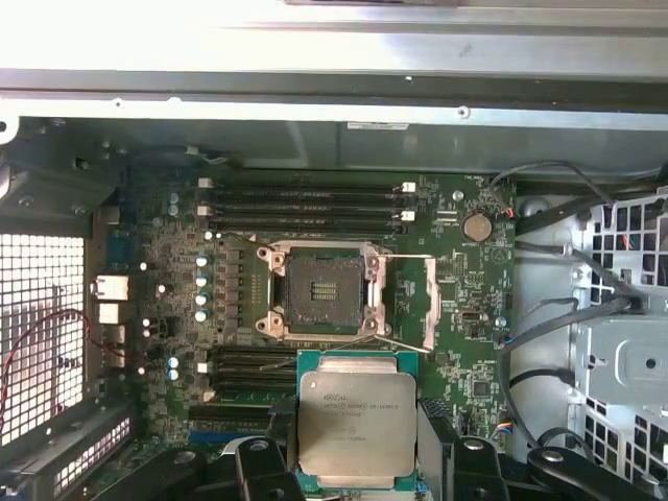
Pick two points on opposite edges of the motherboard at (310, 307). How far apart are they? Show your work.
Actual size: about 28.5 cm
Edges: (139, 304), (509, 311)
Size in pixels = sqrt((509 - 139)^2 + (311 - 304)^2) = 370 px
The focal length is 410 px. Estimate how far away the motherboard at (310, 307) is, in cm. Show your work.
Depth = focal length * actual size / size in pixels = 410 * 28.5 / 370 = 31.6 cm
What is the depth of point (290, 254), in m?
0.315
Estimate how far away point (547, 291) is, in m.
0.327
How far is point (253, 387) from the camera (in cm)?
31.4
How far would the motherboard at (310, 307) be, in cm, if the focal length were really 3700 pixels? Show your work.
Depth = focal length * actual size / size in pixels = 3700 * 28.5 / 370 = 285.0 cm
